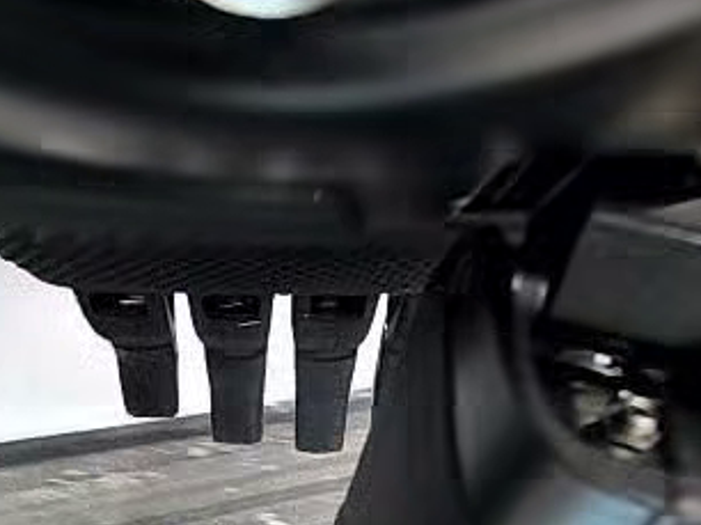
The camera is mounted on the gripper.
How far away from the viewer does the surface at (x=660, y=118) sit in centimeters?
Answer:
5.8 centimeters.
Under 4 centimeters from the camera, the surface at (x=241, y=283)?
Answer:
No.
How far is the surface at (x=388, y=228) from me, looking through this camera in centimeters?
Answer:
6.7 centimeters.
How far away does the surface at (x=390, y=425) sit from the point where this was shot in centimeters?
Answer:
6.8 centimeters.
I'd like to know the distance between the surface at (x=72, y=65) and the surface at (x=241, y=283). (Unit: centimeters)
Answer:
3.7 centimeters.
